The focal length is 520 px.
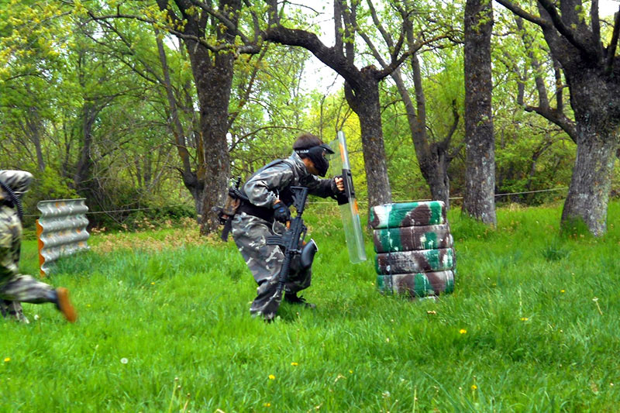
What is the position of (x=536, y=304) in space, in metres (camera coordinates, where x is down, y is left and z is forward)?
(0.86, -1.98, 4.52)

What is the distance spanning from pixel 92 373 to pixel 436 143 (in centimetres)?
1763

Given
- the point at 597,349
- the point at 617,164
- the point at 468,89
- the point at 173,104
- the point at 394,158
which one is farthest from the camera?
the point at 394,158

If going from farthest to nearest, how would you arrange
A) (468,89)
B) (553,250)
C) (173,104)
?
(173,104) > (468,89) > (553,250)

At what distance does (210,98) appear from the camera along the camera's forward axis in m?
11.6

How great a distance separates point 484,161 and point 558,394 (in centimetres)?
773

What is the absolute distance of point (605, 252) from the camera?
7.18 meters

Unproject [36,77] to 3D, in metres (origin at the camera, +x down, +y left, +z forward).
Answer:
(-3.72, 7.90, 14.99)

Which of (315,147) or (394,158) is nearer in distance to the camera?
(315,147)

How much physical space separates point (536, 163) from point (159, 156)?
61.6 ft

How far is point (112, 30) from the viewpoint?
18.3 m

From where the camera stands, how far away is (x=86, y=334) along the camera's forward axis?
4.21 meters

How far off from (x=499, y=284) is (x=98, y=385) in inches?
169

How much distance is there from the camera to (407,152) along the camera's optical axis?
98.9 ft

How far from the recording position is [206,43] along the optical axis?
882 cm

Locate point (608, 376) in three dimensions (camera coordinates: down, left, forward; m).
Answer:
(1.04, -1.84, 3.19)

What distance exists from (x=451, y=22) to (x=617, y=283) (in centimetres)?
813

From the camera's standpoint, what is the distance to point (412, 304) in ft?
16.6

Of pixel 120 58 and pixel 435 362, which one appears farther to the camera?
pixel 120 58

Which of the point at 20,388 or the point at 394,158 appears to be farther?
the point at 394,158

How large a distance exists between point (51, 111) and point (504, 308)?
15.4 metres

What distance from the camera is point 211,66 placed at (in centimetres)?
1156

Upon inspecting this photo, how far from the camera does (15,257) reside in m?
4.43
